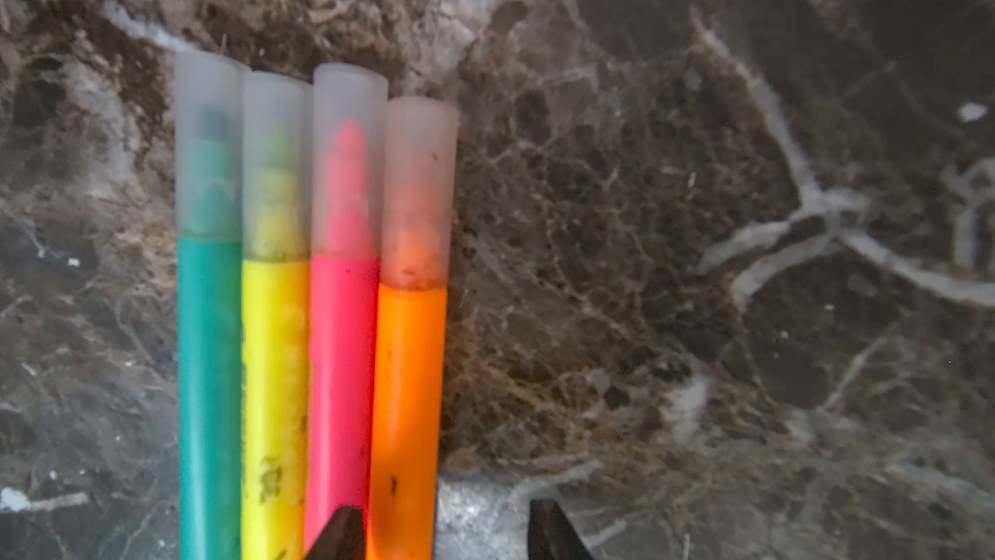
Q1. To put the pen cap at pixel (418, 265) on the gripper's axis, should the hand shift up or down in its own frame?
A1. Up.

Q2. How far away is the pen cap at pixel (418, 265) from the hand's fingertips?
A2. Around 5.3 cm.

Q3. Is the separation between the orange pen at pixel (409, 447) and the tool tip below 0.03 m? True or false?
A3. True.

